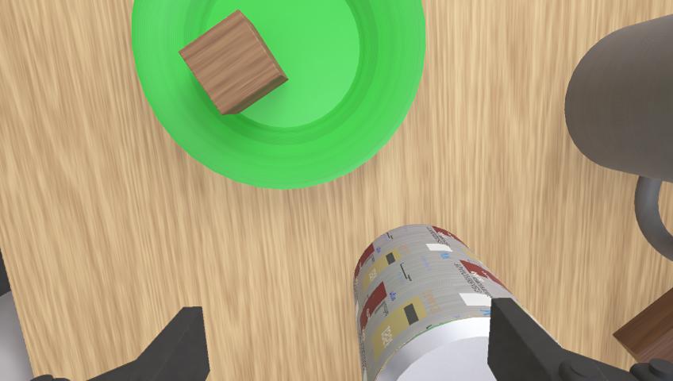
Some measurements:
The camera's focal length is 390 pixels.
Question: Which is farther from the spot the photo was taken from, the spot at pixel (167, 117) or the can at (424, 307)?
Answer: The spot at pixel (167, 117)

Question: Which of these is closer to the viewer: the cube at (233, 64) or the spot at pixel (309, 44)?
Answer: The cube at (233, 64)

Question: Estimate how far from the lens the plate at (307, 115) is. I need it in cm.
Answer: Approx. 21.2 centimetres

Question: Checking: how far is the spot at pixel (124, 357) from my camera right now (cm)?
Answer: Approx. 24.7 centimetres

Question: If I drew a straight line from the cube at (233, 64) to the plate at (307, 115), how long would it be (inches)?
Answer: Approx. 2.0 inches

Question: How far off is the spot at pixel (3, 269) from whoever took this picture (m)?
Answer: Approx. 0.543 metres

